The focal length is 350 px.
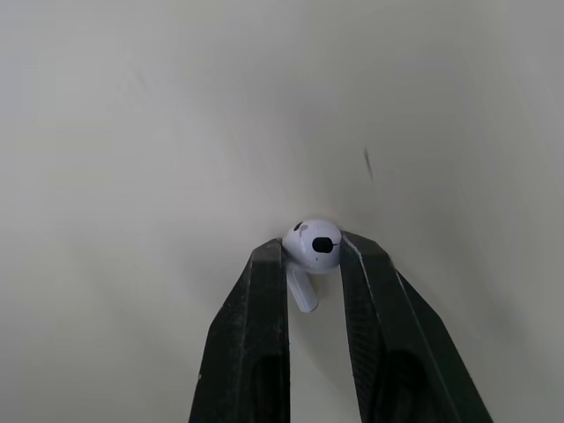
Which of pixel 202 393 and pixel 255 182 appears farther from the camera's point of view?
pixel 255 182

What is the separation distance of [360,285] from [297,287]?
0.100 feet

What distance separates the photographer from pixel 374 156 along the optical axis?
10.2 cm

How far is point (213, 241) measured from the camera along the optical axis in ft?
0.349

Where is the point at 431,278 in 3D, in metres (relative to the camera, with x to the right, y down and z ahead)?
(0.047, 0.021, 0.108)

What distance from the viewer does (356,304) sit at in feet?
0.251

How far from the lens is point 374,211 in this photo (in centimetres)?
10.6

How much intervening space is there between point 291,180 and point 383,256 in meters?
0.038

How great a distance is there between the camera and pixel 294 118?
0.100 meters

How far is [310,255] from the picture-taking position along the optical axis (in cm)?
9.3

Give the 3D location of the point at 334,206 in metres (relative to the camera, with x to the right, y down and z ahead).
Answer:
(0.015, -0.002, 0.105)

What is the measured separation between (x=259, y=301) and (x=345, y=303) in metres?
0.026

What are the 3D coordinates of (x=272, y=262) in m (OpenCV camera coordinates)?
(-0.003, 0.011, 0.078)

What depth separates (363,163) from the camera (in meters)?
0.103

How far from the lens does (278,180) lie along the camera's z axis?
0.104 meters

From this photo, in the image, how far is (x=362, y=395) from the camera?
70mm

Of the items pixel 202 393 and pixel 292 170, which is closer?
pixel 202 393

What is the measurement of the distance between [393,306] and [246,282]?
3.1 centimetres

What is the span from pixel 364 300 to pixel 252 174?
0.166 feet

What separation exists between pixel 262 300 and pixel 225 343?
1.1 cm
